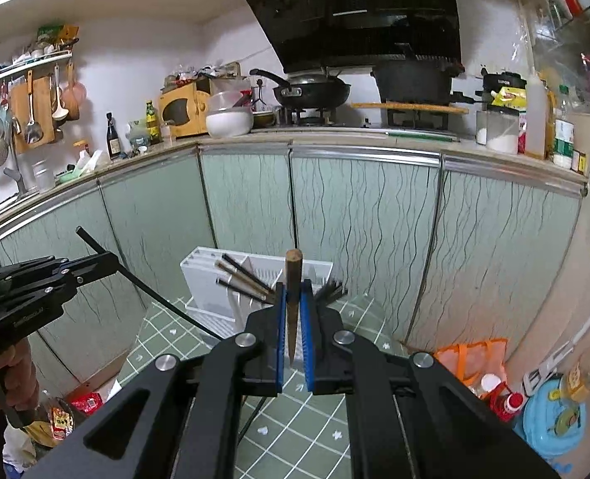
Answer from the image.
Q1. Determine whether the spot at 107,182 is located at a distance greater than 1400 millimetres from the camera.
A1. no

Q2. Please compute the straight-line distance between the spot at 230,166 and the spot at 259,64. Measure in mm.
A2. Best guess: 822 millimetres.

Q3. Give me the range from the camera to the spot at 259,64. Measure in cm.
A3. Its depth is about 124.1 centimetres.

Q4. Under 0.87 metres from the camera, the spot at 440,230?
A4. yes

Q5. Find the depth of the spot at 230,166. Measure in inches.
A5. Estimated at 36.0 inches.

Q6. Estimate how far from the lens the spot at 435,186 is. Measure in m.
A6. Roughly 0.564 metres.

